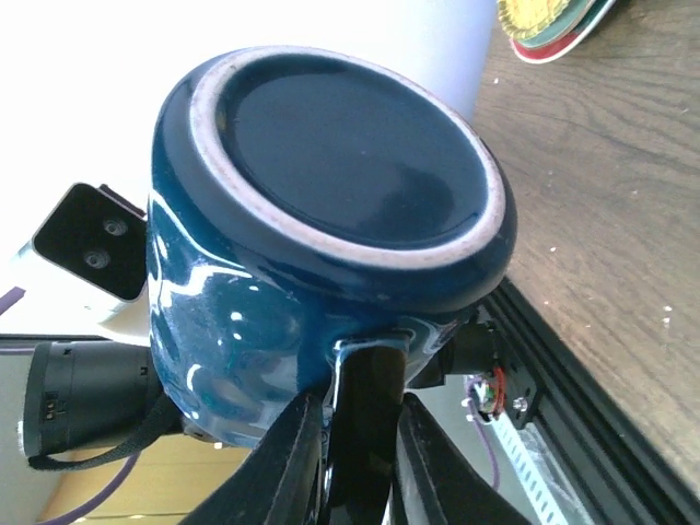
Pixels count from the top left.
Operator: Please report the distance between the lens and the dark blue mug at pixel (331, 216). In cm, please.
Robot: 8.2
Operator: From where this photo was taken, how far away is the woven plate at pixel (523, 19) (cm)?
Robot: 42.1
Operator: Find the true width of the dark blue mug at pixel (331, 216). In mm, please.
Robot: 76
